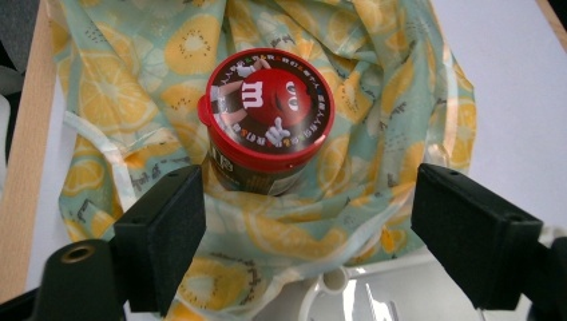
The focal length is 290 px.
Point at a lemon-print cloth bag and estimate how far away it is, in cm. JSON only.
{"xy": [141, 50], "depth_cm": 20.1}
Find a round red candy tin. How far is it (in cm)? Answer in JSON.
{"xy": [266, 103], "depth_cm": 13.8}
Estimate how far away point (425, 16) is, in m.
0.22
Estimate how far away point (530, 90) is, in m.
0.30
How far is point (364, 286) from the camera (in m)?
0.19
